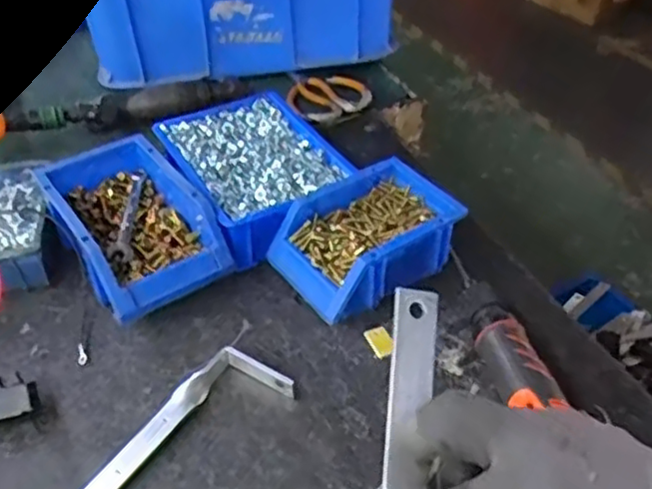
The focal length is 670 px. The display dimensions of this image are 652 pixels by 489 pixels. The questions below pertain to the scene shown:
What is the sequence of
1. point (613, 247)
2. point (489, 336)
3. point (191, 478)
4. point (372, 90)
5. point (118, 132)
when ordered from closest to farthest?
point (191, 478) → point (489, 336) → point (118, 132) → point (372, 90) → point (613, 247)

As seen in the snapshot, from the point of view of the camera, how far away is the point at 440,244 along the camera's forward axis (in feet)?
1.956

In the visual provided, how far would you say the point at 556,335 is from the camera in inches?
22.57

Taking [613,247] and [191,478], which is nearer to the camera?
[191,478]

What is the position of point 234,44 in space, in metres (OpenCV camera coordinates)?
(-0.119, -0.259, 0.870)

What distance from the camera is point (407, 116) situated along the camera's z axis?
873mm

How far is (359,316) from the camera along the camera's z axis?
0.592 meters

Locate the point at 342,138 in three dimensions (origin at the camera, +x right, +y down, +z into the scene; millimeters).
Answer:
(20, -127, 807)

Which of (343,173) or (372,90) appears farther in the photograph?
(372,90)

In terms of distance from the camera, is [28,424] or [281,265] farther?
[281,265]

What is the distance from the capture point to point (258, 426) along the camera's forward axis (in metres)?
0.512

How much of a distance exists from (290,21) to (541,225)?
138.6 cm

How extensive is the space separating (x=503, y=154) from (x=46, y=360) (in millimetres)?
1901

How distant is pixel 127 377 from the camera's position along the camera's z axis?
1.820 ft

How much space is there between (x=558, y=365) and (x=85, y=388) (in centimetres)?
38.7

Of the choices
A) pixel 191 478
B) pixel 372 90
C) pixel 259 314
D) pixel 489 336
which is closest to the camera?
pixel 191 478

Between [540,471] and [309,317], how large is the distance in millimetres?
353

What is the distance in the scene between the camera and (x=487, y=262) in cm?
64.4

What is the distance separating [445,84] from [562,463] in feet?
8.206

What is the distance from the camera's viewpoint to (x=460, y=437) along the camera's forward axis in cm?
26.7

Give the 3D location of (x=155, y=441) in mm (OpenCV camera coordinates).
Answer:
(-127, 146, 499)

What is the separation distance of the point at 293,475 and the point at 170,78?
22.87 inches

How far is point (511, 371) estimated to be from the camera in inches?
20.08
